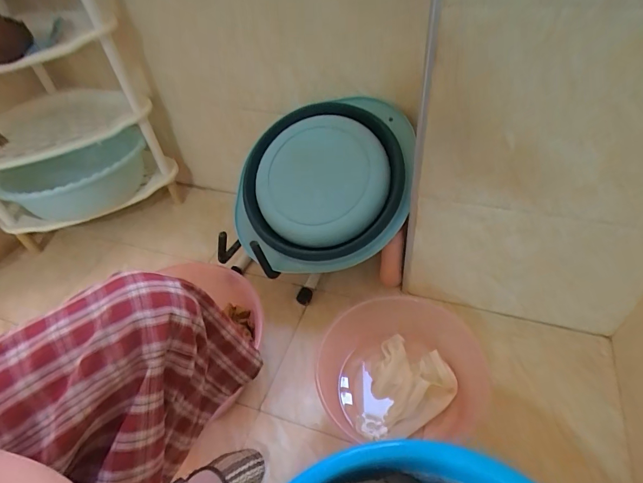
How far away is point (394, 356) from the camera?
749 mm

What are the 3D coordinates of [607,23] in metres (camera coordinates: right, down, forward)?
(0.321, -0.246, 0.435)

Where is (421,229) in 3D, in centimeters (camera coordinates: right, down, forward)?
(19.6, -2.3, 75.3)

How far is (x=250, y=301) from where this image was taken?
0.797 meters

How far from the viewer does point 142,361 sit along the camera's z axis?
366mm

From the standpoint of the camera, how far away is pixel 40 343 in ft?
1.138

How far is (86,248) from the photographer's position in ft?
3.604

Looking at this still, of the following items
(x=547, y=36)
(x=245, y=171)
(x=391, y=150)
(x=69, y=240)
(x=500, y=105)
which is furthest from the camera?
(x=69, y=240)

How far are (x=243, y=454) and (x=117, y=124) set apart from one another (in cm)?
82.3

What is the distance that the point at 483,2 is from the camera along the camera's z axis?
0.456m

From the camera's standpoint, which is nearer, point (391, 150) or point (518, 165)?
point (518, 165)

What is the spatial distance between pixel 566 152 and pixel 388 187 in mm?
306

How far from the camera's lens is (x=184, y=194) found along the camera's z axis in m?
1.244

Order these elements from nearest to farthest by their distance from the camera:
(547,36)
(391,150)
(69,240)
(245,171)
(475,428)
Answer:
(547,36), (475,428), (391,150), (245,171), (69,240)

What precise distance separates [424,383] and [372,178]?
39.1 cm

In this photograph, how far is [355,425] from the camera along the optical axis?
683 mm

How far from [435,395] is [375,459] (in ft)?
0.729

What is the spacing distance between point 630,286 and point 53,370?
85.7 centimetres

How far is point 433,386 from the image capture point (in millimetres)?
695

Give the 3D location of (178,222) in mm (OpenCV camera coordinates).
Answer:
(-437, -57, 1185)

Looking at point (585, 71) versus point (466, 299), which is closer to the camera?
point (585, 71)

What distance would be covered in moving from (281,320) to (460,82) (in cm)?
60.6

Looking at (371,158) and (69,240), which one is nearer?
(371,158)
